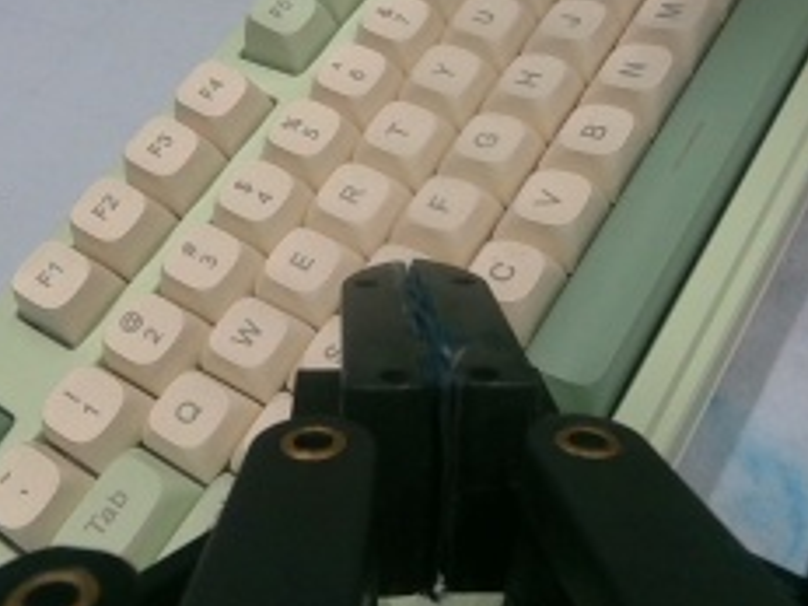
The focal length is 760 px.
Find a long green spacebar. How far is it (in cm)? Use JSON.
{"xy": [592, 341], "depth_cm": 13.3}
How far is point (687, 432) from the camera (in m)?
0.14
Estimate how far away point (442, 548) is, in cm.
8.4
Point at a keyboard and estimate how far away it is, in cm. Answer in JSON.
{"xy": [554, 124], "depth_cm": 16.1}
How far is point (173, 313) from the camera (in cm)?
15.1
